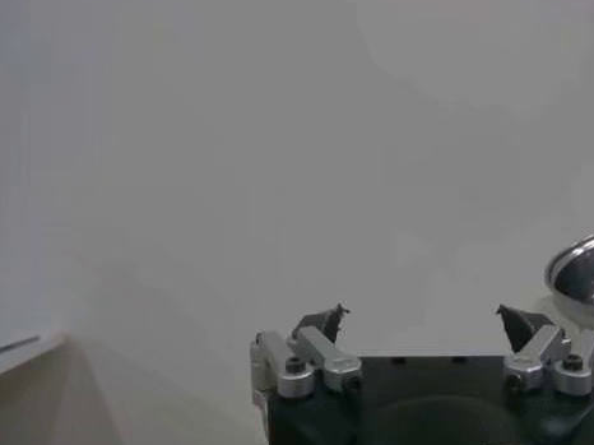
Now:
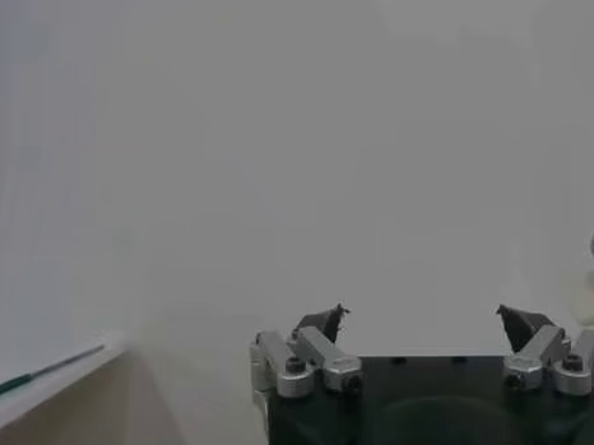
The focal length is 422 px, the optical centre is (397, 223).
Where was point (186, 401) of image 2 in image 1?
[126, 399]
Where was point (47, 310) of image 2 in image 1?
out of view
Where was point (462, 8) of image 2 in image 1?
[443, 20]
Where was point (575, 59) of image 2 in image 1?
[551, 82]
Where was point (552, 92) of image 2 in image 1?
[526, 112]
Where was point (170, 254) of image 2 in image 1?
[120, 244]
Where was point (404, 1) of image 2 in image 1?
[385, 7]
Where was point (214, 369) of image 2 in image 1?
[159, 367]
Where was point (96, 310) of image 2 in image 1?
[34, 297]
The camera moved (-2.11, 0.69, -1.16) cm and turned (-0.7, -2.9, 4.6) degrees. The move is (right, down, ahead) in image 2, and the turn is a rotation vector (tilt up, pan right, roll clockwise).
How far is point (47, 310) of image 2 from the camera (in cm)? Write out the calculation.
In image 1: out of view, so can't triangulate
Depth by eye ≈ 66.5 cm
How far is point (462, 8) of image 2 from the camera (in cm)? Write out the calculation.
In image 1: (443, 20)
Lens distortion: small
Without the rotation = (443, 20) rotated by (0.7, 2.9, -4.6) degrees = (448, 8)
Disparity in x = 448 - 462 = -14 px
Pixels from centre = 448 - 397 = 51 px
Depth = (focal length · move right - pixels from centre · move ahead) / disparity = (422 · (-2.11) - 51 · (-1.16)) / (-14) = (-890.42 - (-59.16)) / (-14) = -831.26 / (-14) = 59.4 cm
